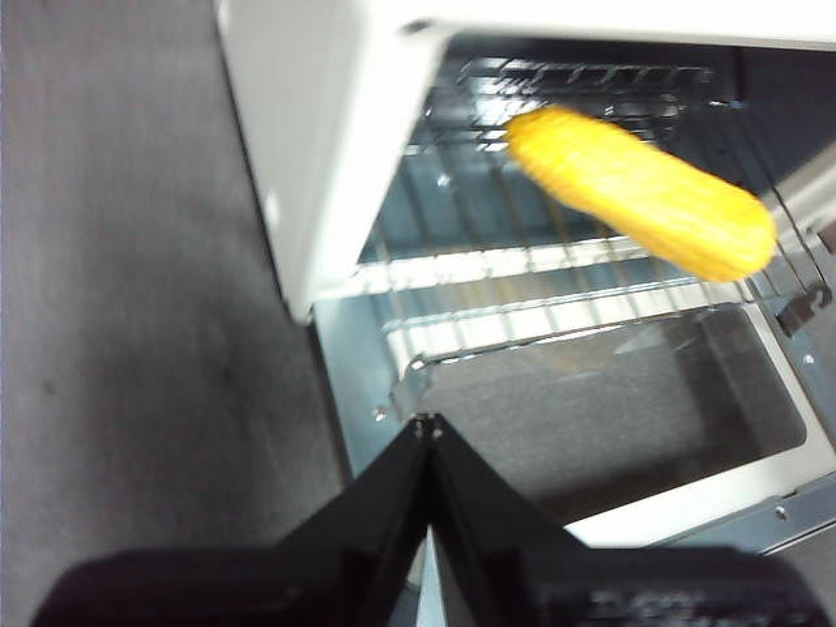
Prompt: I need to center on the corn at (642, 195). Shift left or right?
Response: Going by the photo, right.

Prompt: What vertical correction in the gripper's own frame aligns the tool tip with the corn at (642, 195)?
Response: You'd move 33 millimetres up.

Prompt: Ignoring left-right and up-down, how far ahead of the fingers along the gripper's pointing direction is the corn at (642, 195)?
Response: Approx. 131 millimetres.

